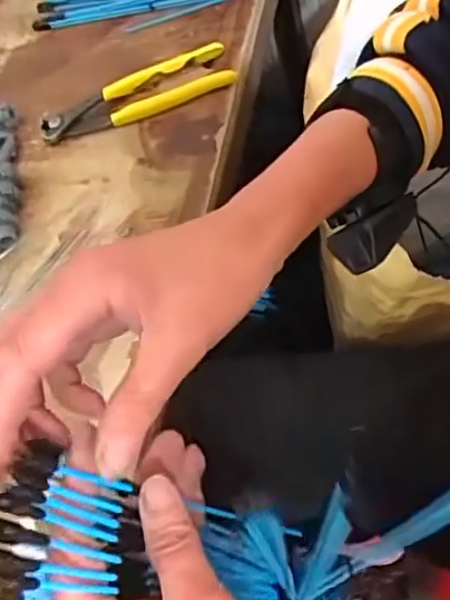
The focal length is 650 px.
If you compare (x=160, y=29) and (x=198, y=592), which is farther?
(x=160, y=29)

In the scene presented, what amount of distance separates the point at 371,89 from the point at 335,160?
6.0 cm

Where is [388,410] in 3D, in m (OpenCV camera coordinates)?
(0.121, 0.081, 0.473)

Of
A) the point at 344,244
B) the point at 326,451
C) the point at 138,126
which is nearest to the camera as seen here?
the point at 344,244

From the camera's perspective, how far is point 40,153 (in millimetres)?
556

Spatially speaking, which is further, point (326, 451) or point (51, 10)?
point (51, 10)

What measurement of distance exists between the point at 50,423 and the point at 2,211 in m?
0.263

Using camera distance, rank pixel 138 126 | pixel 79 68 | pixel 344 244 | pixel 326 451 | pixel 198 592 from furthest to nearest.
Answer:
pixel 79 68
pixel 138 126
pixel 326 451
pixel 344 244
pixel 198 592

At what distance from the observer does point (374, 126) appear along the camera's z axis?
339 millimetres

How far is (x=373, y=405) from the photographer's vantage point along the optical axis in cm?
47.7

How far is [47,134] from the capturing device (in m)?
0.550

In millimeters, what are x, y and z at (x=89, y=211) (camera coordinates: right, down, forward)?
(-103, -69, 510)

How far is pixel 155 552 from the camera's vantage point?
272 millimetres

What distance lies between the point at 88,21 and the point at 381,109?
0.393 meters

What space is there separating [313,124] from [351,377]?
0.223 meters

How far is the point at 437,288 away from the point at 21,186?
0.331 metres

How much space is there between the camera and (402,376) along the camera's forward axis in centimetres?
48.9

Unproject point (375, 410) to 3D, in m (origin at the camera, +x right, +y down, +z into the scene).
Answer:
(0.112, 0.081, 0.474)

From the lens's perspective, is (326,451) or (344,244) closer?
(344,244)

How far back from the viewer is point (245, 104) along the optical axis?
55.8 centimetres

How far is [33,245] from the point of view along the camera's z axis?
504 mm

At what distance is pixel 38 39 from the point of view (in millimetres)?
641

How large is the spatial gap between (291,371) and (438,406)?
0.118 metres
